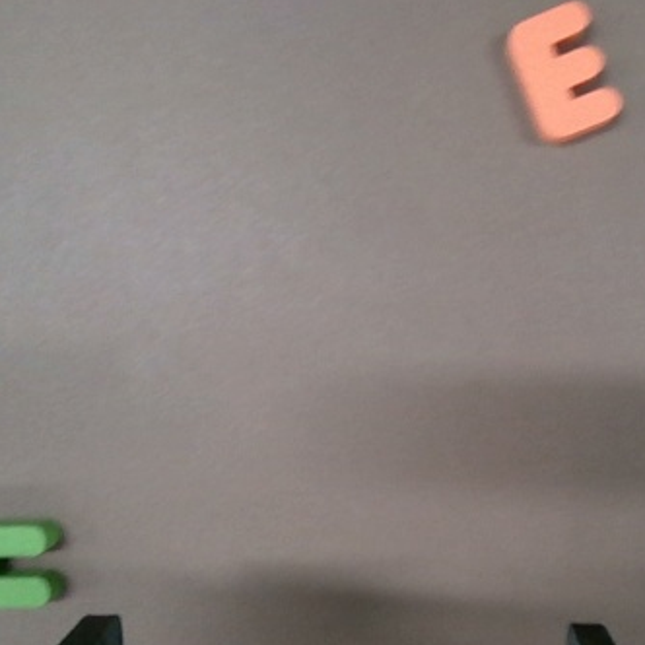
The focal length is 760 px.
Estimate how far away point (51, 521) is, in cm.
21.4
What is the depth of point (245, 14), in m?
0.20
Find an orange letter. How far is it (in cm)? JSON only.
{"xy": [564, 76], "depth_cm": 19.2}
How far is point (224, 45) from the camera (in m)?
0.20
